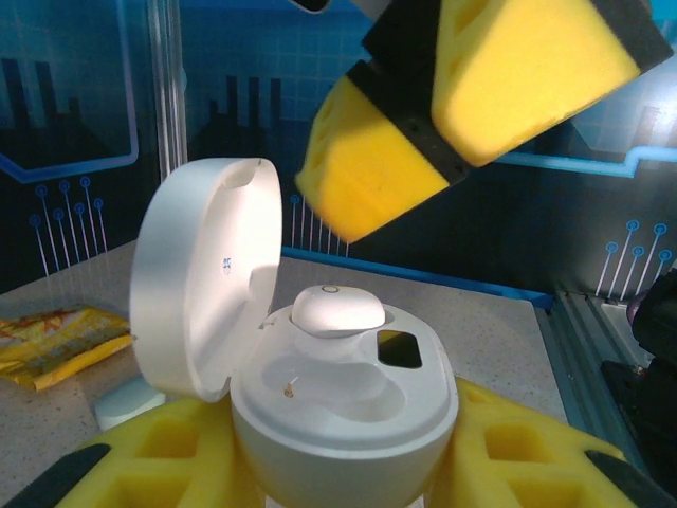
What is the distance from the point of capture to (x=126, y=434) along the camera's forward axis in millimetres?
62

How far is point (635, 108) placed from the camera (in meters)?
0.574

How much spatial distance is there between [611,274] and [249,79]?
0.690 m

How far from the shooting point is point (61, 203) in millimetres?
616

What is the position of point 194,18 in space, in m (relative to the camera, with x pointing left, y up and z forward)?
(0.255, 0.415, 0.720)

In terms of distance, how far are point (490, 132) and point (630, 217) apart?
2.222ft

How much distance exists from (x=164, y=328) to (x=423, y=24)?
0.440 ft

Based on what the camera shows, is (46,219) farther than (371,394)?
Yes

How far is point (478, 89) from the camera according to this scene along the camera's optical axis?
7.9 cm

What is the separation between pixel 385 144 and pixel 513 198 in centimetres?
59.6

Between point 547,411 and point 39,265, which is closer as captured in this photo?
point 547,411

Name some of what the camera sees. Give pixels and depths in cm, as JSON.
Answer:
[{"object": "round white charging case", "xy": [349, 418], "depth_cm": 6.1}]

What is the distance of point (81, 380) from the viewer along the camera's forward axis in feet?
1.322

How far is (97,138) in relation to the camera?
659mm

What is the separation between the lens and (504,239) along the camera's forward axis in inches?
26.85

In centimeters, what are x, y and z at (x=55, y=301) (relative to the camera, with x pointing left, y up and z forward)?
(37.6, -6.3, 54.1)

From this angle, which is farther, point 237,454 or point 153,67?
point 153,67

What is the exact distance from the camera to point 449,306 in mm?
606
